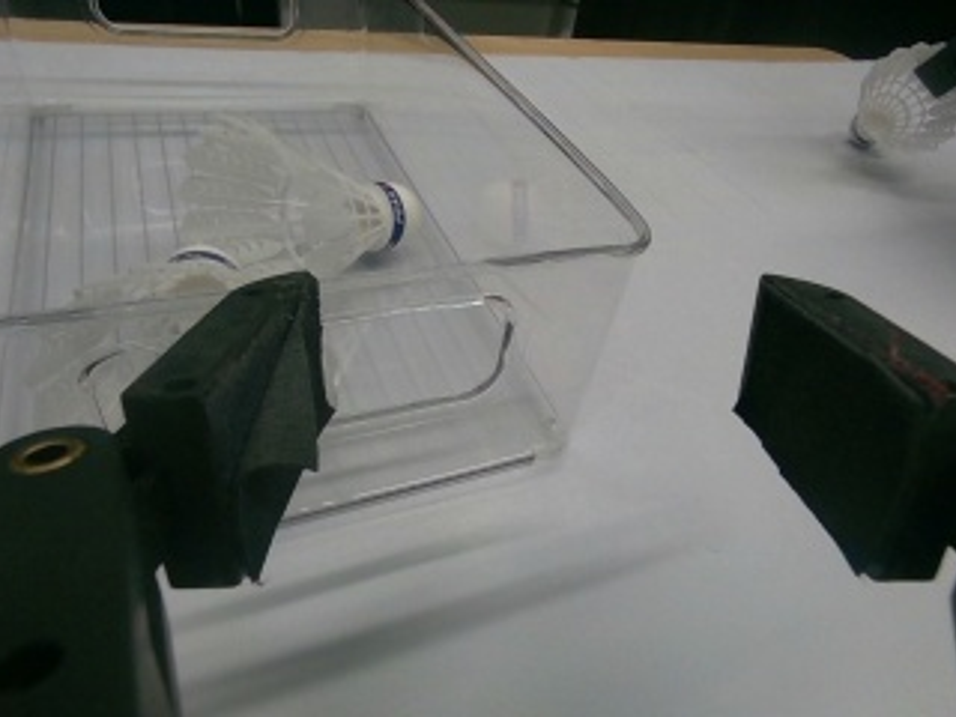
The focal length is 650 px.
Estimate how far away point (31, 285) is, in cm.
21.6
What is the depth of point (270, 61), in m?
0.386
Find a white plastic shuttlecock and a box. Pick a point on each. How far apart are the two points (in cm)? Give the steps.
White plastic shuttlecock: at (903, 120), depth ≈ 40.5 cm
Box: at (43, 118), depth ≈ 29.6 cm
Difference in the image plane ≈ 46.5 cm
Depth difference = 40.5 − 29.6 = 10.9 cm
Distance = √(difference in the image plane² + depth difference²) = √(46.5² + 10.9²) = 47.8 cm
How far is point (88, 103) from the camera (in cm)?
31.1
